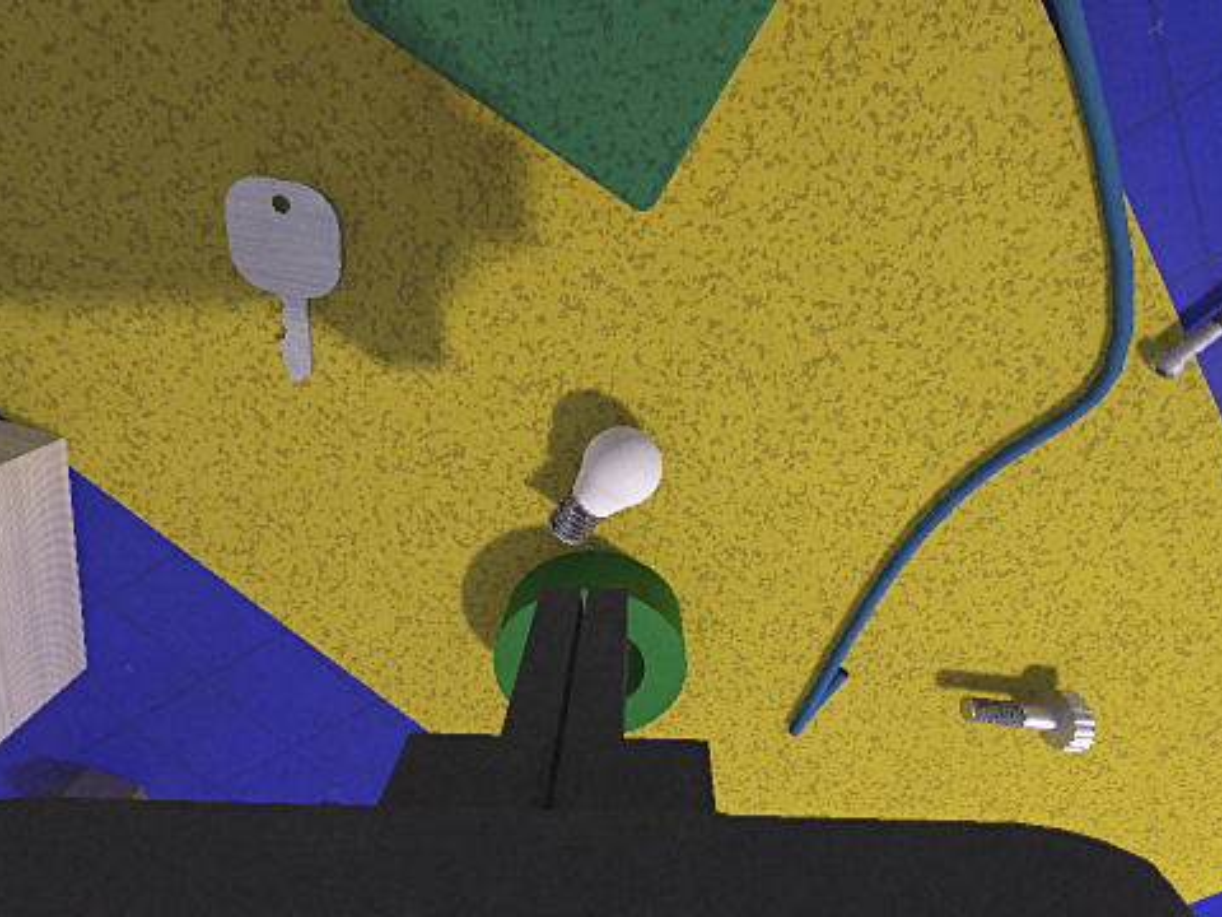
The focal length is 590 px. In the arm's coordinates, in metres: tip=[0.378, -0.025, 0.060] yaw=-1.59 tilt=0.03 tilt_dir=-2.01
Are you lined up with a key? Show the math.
Key: at (288, 253)
Spot straight below the gripper: (600, 497)
Offset right in the picture ≈ -0.074 m
Offset up in the picture ≈ 0.057 m
Picture right, in the arm's axes = (cos(yaw), sin(yaw)) = (cos(-1.59), sin(-1.59)) = (-0.019, -1.000)
Picture up, in the arm's axes = (-sin(yaw), cos(yaw)) = (1.000, -0.019)
Move = offset right * picture right + offset up * picture up = -0.074 * (-0.019, -1.000) + 0.057 * (1.000, -0.019) = (0.058, 0.073) m
Goal = tip + move = (0.378, -0.025) + (0.058, 0.073) = (0.436, 0.048) m
Distance to move = sqrt(0.058^2 + 0.073^2) = 0.093 m
Lined up (within 0.02 m)? 0.093 >= 0.02, so no
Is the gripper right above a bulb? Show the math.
Bulb: at (607, 482)
Spot straight below the gripper: (600, 497)
Offset right in the picture ≈ 0.002 m
Offset up in the picture ≈ 0.005 m
Picture right, in the arm's axes = (cos(yaw), sin(yaw)) = (cos(-1.59), sin(-1.59)) = (-0.019, -1.000)
Picture up, in the arm's axes = (-sin(yaw), cos(yaw)) = (1.000, -0.019)
Move = offset right * picture right + offset up * picture up = 0.002 * (-0.019, -1.000) + 0.005 * (1.000, -0.019) = (0.005, -0.002) m
Goal = tip + move = (0.378, -0.025) + (0.005, -0.002) = (0.383, -0.027) m
Distance to move = sqrt(0.005^2 + (-0.002)^2) = 0.005 m
Lined up (within 0.02 m)? 0.005 < 0.02, so yes
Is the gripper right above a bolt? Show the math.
Bolt: at (1215, 324)
Spot straight below the gripper: (600, 497)
Offset right in the picture ≈ 0.152 m
Offset up in the picture ≈ 0.043 m
Picture right, in the arm's axes = (cos(yaw), sin(yaw)) = (cos(-1.59), sin(-1.59)) = (-0.019, -1.000)
Picture up, in the arm's axes = (-sin(yaw), cos(yaw)) = (1.000, -0.019)
Move = offset right * picture right + offset up * picture up = 0.152 * (-0.019, -1.000) + 0.043 * (1.000, -0.019) = (0.040, -0.153) m
Goal = tip + move = (0.378, -0.025) + (0.040, -0.153) = (0.418, -0.178) m
Distance to move = sqrt(0.040^2 + (-0.153)^2) = 0.158 m
Lined up (within 0.02 m)? 0.158 >= 0.02, so no
